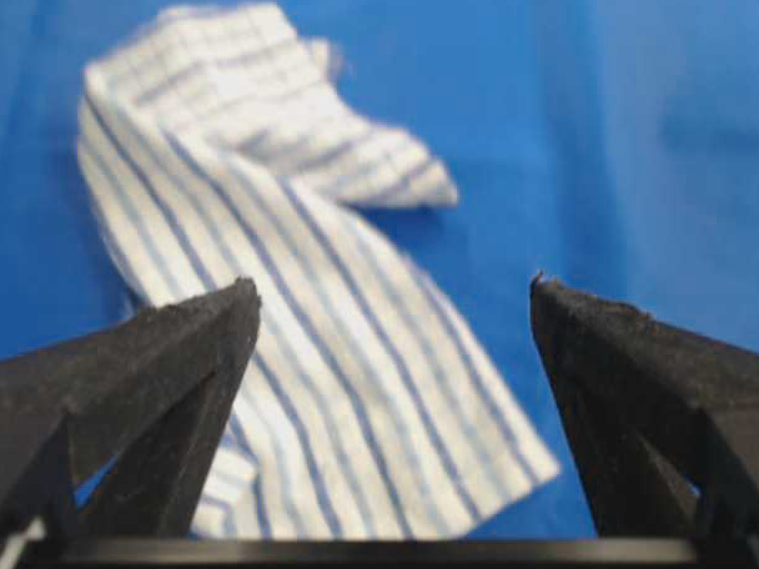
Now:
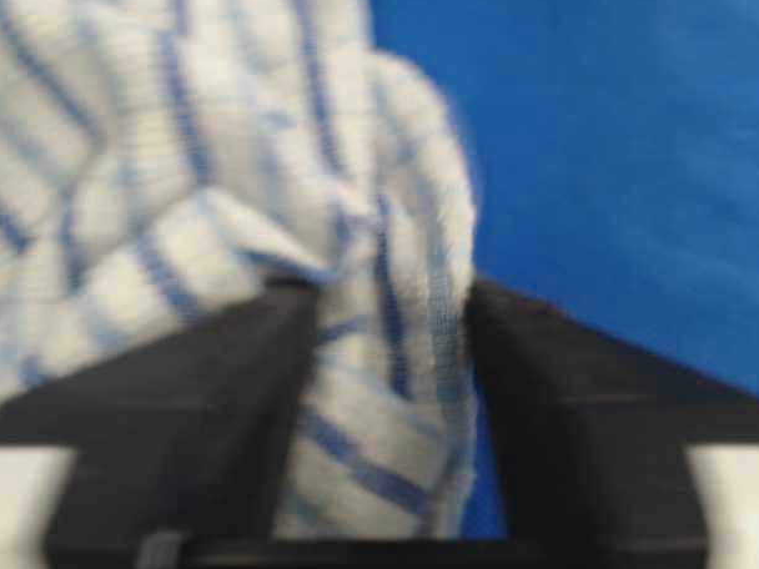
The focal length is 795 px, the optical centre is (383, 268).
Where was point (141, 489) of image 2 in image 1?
on the gripper
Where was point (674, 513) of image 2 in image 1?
on the gripper
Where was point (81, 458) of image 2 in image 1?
on the gripper
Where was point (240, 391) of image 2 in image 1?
on the gripper
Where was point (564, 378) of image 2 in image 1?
on the gripper
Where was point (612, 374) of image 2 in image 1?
on the gripper
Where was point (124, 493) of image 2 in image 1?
on the gripper
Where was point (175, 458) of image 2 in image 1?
on the gripper
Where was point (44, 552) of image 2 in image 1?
on the gripper
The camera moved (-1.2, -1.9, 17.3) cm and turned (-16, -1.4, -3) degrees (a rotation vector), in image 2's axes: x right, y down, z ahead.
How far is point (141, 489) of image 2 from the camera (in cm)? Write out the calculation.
Same point in image 1: it moves with the camera, so can't triangulate
Estimated depth ≈ 8.8 cm
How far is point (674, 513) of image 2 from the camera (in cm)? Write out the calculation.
Same point in image 1: it moves with the camera, so can't triangulate
Estimated depth ≈ 8.8 cm
